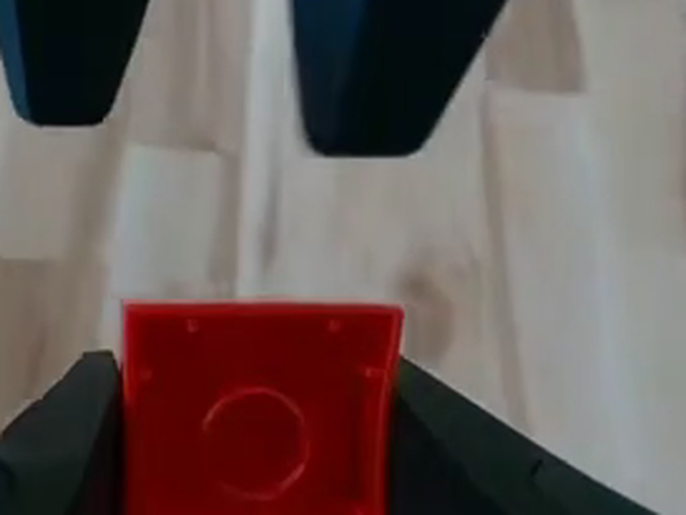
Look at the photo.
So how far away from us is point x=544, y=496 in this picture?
7.4 cm
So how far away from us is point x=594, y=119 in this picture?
34.0 cm
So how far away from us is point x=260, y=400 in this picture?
9.3 cm
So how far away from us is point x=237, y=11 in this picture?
32.6 cm
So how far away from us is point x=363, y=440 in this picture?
9.6 cm
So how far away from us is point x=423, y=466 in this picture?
8.3 cm
